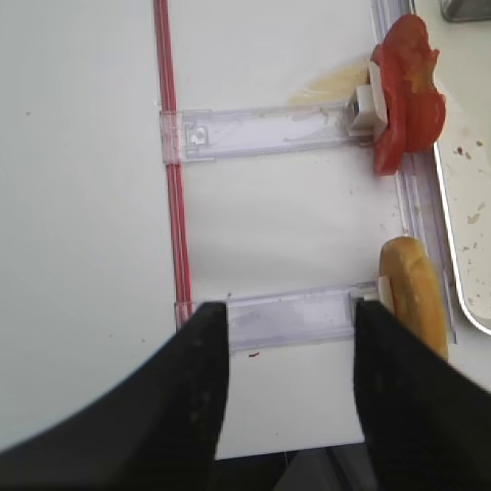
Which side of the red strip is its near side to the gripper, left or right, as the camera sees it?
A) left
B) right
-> B
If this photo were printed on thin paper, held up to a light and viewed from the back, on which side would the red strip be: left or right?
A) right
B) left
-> A
